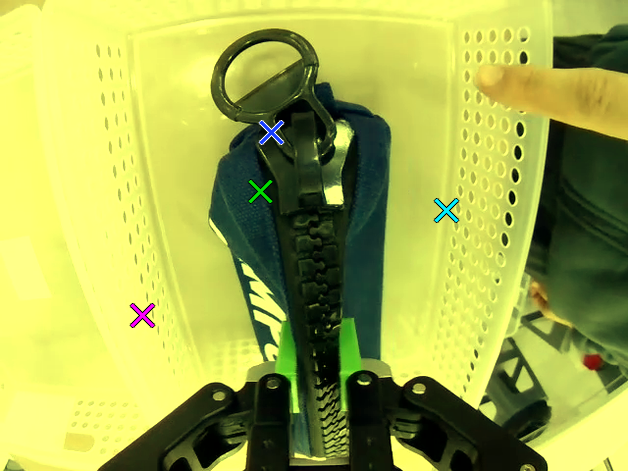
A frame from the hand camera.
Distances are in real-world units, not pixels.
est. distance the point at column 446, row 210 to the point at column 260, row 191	0.154 m.
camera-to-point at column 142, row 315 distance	0.176 m.
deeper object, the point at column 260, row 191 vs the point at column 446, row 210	The point at column 446, row 210.
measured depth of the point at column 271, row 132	0.107 m.
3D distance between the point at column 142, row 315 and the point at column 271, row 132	0.130 m.
